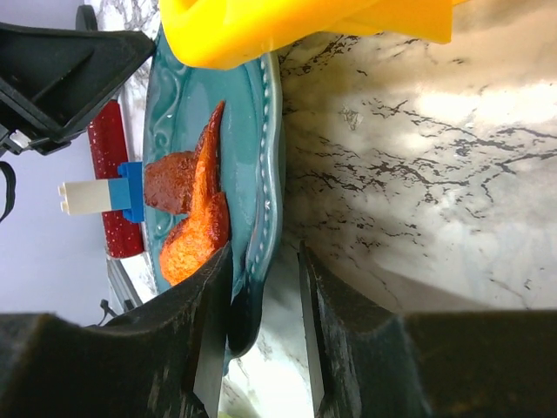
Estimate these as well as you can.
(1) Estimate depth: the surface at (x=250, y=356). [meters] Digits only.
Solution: 0.216
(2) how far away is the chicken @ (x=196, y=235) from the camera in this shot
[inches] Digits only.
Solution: 6.5
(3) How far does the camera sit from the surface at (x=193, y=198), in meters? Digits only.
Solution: 0.173
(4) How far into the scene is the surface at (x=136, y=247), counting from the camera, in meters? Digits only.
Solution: 0.406
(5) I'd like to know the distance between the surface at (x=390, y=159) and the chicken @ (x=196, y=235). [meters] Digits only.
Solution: 0.099
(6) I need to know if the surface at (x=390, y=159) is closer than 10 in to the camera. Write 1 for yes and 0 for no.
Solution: 1
